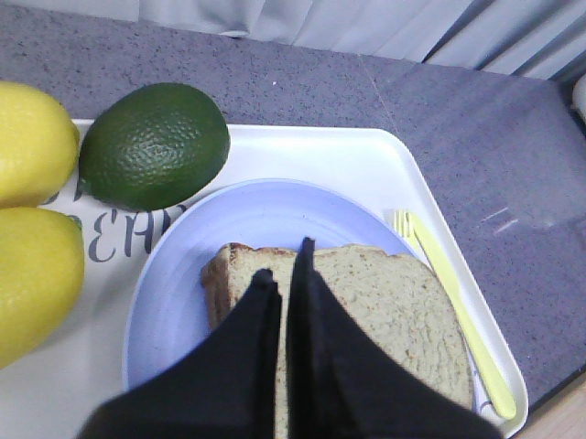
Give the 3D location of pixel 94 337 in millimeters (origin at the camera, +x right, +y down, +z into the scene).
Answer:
(-99, 69, 226)

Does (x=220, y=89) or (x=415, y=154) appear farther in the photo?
(x=415, y=154)

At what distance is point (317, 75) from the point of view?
43.8cm

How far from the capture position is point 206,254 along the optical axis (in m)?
0.275

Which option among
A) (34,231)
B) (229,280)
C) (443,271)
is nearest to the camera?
(34,231)

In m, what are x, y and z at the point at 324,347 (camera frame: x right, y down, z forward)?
(0.005, 0.026, 0.080)

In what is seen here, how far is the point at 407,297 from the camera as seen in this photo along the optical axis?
259mm

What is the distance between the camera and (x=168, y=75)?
1.110ft

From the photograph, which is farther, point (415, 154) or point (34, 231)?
point (415, 154)

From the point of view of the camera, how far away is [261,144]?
1.135 feet

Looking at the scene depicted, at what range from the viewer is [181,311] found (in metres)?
0.255

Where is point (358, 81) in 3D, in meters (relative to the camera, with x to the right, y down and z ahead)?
(0.068, -0.123, 0.472)

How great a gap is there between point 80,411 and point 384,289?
16.3cm

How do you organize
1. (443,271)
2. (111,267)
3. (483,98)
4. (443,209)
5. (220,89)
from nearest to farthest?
(111,267), (220,89), (443,271), (443,209), (483,98)

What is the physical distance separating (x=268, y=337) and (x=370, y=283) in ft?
0.546

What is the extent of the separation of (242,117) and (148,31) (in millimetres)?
97

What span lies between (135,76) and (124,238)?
12.7 centimetres

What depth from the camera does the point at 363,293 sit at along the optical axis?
0.809ft

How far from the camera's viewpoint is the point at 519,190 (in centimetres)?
54.8

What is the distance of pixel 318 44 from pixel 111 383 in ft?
1.155

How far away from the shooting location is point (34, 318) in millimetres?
176
